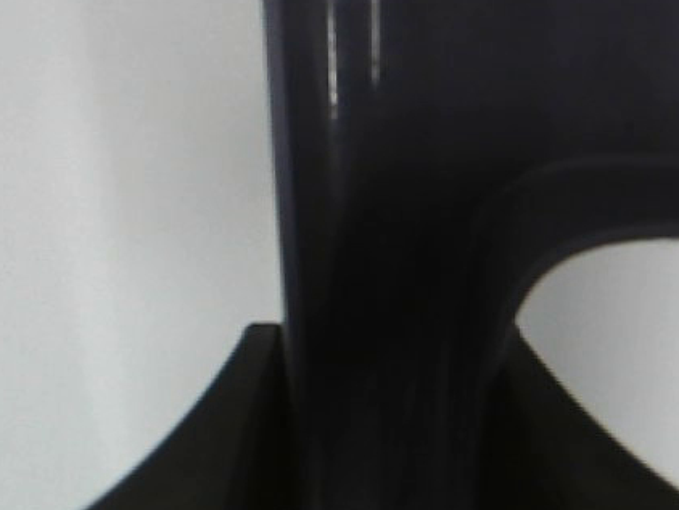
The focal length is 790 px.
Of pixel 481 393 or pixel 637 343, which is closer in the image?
pixel 481 393

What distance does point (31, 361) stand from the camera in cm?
21.0

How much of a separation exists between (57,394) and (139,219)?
0.05 meters

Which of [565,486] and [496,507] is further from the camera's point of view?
[496,507]

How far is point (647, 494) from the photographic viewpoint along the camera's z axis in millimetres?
77

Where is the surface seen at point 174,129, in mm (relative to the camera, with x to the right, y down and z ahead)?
(-38, -29, 185)

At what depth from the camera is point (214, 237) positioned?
19.5 cm

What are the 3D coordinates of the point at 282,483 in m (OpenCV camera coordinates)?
(-0.007, 0.030, 0.109)

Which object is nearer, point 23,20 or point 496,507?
point 496,507

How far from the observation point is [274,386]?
0.10 meters

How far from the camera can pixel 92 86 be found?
0.18m

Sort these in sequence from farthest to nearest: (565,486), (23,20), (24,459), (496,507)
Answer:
1. (24,459)
2. (23,20)
3. (496,507)
4. (565,486)

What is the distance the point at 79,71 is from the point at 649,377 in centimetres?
15.9

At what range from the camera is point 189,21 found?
0.17 metres

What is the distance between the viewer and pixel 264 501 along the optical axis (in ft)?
0.31

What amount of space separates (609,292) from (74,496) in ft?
0.49

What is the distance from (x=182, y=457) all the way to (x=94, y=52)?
12.2 centimetres

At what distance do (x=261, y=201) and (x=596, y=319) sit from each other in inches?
3.49

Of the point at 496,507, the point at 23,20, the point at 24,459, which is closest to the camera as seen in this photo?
the point at 496,507

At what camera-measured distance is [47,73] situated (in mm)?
181

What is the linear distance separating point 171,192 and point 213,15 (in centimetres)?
4.3

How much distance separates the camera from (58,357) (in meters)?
0.21

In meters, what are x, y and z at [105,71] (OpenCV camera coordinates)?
(-0.053, -0.042, 0.181)
